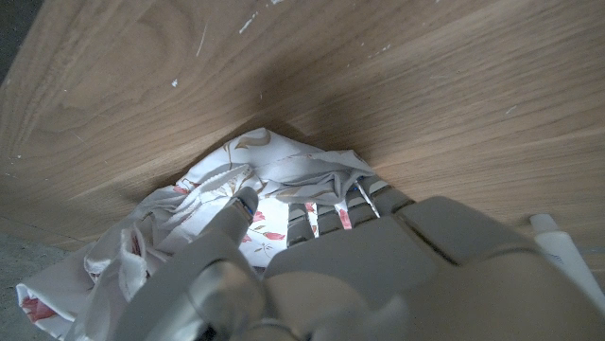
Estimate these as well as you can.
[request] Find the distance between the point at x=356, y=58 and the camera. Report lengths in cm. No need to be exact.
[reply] 10 centimeters.
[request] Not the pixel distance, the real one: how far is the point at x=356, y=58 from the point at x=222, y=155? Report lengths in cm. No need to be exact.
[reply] 10 centimeters.
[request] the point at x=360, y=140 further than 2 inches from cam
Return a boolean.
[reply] True
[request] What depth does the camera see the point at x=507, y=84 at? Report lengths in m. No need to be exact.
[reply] 0.11 meters.
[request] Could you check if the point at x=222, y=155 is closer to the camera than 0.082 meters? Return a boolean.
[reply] False
